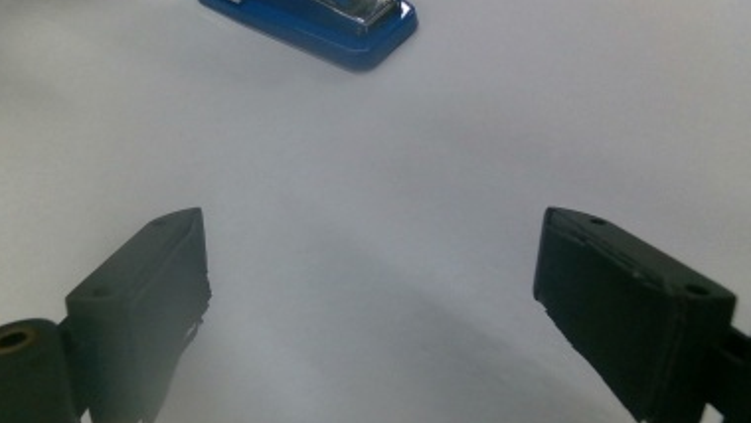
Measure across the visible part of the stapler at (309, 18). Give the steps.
Real span ≈ 10.1 cm
Edges: (232, 18), (416, 18)
Span in pixels = 416 - 232 = 184 px
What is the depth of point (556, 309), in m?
0.08
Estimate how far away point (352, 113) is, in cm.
19.2
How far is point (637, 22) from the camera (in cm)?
20.3
